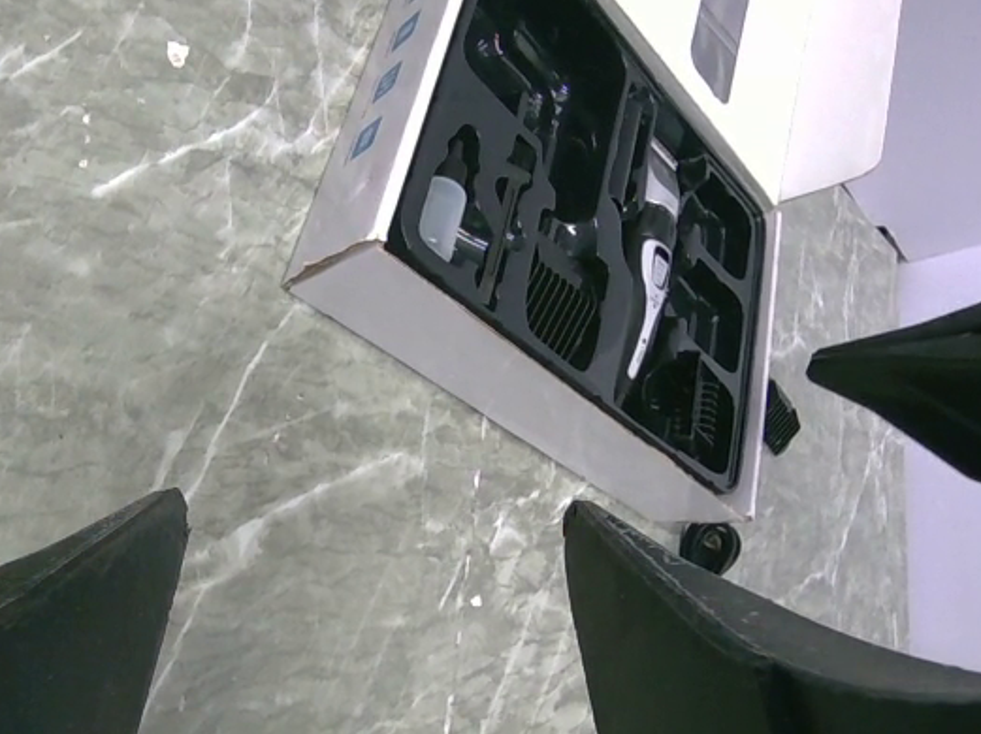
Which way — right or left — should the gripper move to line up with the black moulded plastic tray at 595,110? right
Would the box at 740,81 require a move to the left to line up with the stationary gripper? Yep
